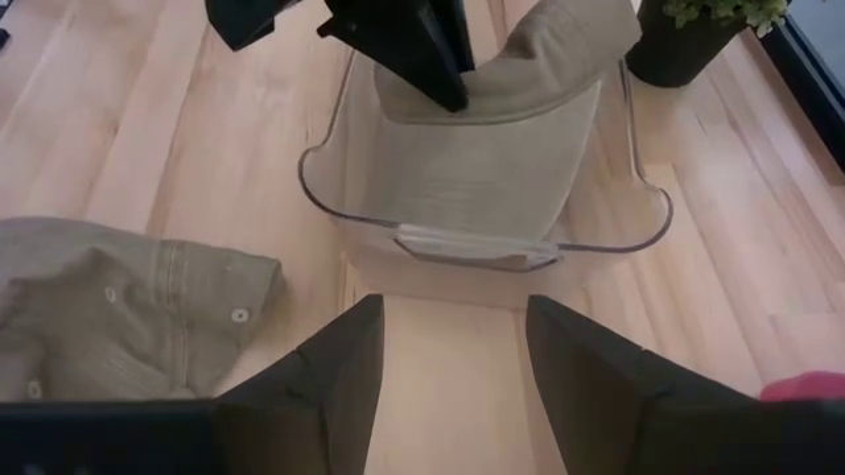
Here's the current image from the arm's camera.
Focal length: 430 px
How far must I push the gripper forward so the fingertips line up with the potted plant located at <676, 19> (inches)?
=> 8.6 inches
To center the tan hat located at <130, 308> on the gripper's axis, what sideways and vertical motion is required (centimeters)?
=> Left 17.2 centimeters; down 6.2 centimeters
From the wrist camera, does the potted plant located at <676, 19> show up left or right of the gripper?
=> Right
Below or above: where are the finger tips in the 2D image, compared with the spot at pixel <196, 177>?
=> Below
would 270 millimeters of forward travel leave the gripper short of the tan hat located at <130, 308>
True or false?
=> False
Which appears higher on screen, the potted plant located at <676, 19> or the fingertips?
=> The potted plant located at <676, 19>
